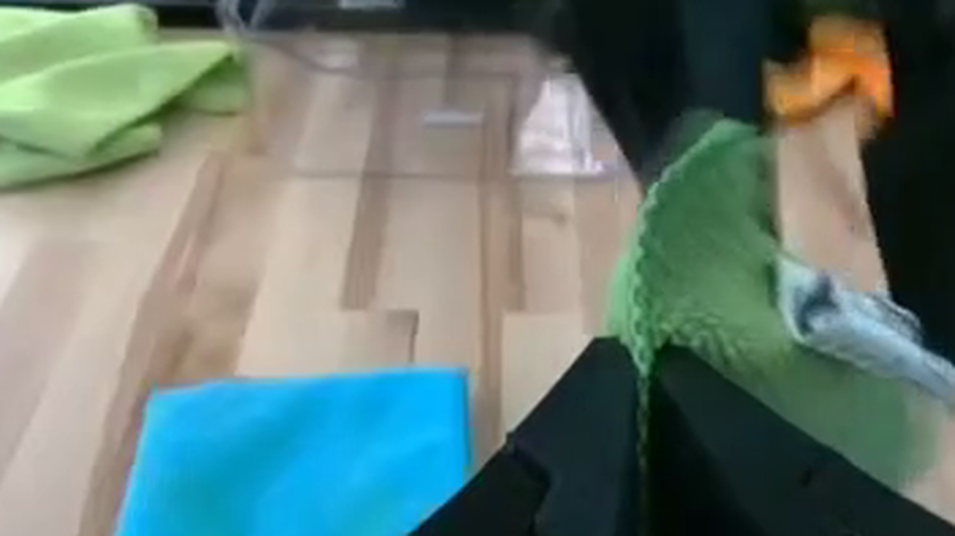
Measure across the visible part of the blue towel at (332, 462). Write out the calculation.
Real size ≈ 14.0 cm
Edges: (134, 462), (469, 462)
Size in the image = 469 − 134 = 335 px
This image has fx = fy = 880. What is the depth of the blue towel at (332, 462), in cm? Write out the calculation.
Distance from the camera = focal length × real size ÷ size in the image = 880 × 14.0 ÷ 335 = 36.8 cm
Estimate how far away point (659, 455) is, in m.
0.090
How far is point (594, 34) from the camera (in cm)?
16.3
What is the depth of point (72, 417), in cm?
40.9
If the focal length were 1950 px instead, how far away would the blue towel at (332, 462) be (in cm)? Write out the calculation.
Distance from the camera = focal length × real size ÷ size in the image = 1950 × 14.0 ÷ 335 = 81.5 cm
